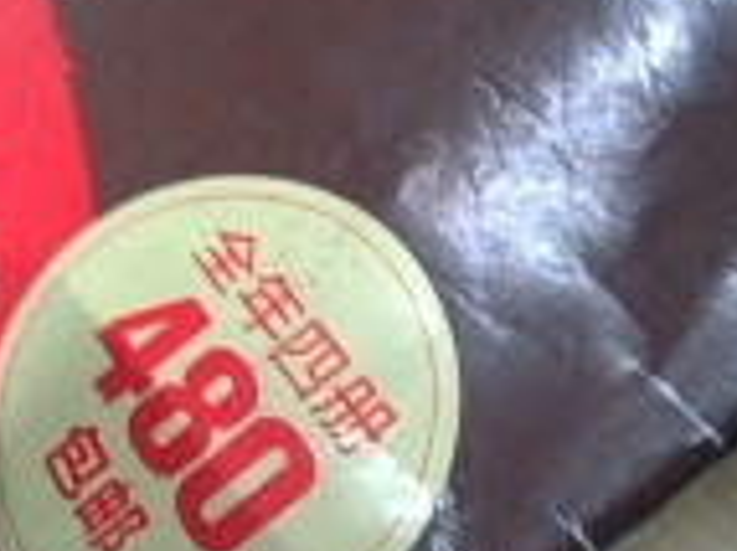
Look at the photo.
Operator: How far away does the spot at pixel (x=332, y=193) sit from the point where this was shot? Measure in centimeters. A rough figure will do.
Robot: Its depth is about 9cm.
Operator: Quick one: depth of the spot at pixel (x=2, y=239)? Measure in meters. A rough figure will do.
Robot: About 0.10m.
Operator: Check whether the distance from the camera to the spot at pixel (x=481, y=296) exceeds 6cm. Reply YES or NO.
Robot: YES.
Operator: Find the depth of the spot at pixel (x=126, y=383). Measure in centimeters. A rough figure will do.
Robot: Approximately 9cm.
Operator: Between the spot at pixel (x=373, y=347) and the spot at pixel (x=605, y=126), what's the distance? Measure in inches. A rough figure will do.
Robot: Just about 1in.
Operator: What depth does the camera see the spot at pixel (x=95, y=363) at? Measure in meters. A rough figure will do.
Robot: I'd say 0.09m.
